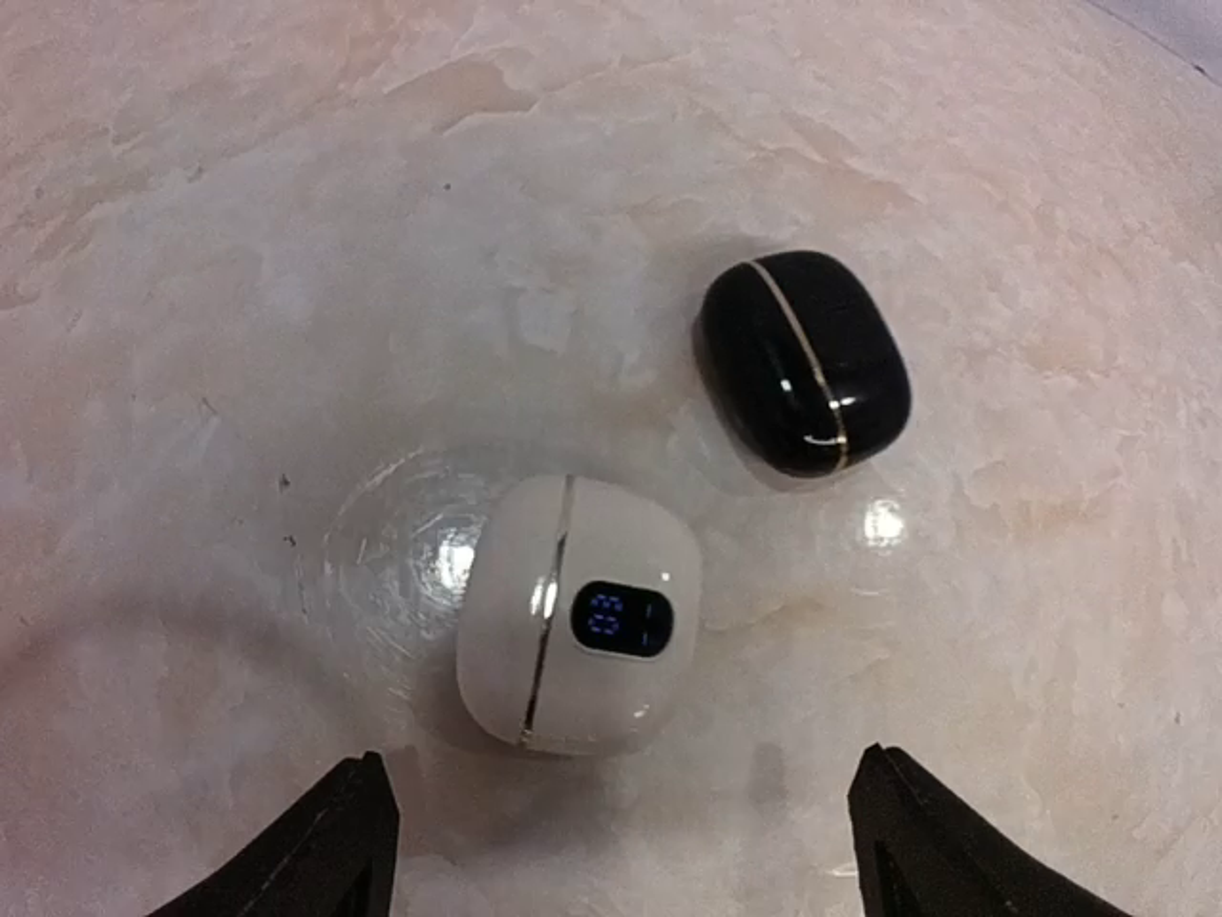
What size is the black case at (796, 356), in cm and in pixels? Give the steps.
True size ~ 5.1 cm
Opposite edges: (749, 262), (850, 464)
Size in the image = sqrt((850 - 749)**2 + (464 - 262)**2) = 226 px
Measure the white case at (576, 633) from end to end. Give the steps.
True size ~ 5.1 cm
Opposite edges: (551, 749), (610, 486)
Size in the image = sqrt((610 - 551)**2 + (749 - 486)**2) = 270 px
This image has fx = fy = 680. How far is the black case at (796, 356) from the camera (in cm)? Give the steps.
Distance = focal length * true size / size in the image = 680 * 5.1 / 226 = 15.3 cm
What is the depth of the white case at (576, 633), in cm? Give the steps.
Distance = focal length * true size / size in the image = 680 * 5.1 / 270 = 12.8 cm
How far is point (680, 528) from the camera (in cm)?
13.0
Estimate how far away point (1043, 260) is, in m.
0.200
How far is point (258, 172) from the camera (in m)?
0.155
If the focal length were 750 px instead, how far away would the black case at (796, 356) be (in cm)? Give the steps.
Distance = focal length * true size / size in the image = 750 * 5.1 / 226 = 16.9 cm
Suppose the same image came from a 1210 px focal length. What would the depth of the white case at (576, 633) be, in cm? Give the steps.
Distance = focal length * true size / size in the image = 1210 * 5.1 / 270 = 22.9 cm
